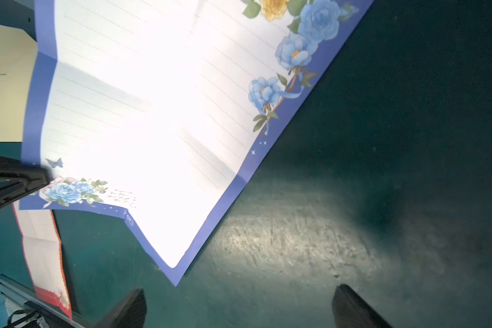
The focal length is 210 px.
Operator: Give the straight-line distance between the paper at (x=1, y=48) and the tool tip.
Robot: 43.5 centimetres.
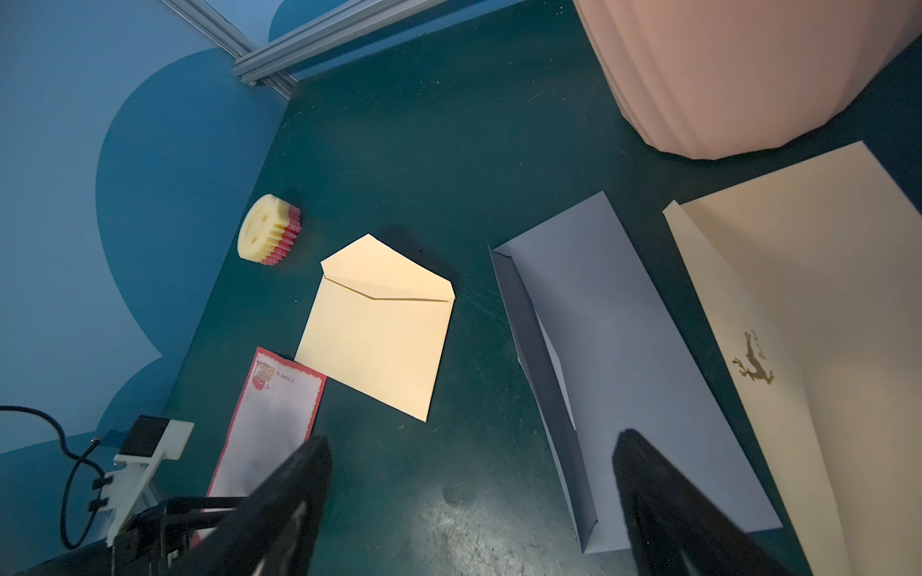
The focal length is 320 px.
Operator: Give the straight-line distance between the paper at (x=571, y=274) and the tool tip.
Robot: 20.0 centimetres.
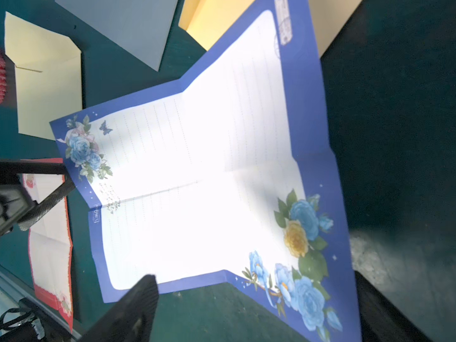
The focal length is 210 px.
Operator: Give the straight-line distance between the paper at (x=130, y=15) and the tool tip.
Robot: 24.8 centimetres.
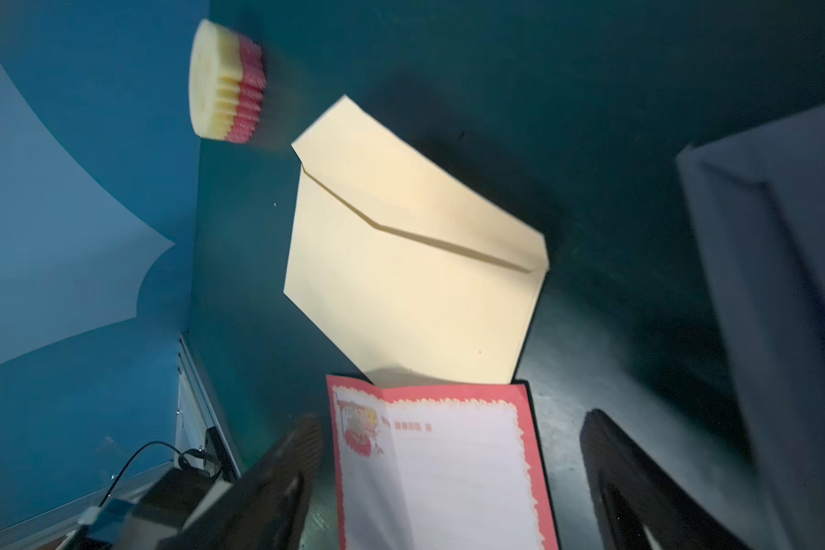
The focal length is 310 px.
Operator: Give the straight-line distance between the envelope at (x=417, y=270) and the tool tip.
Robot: 9.2 centimetres.
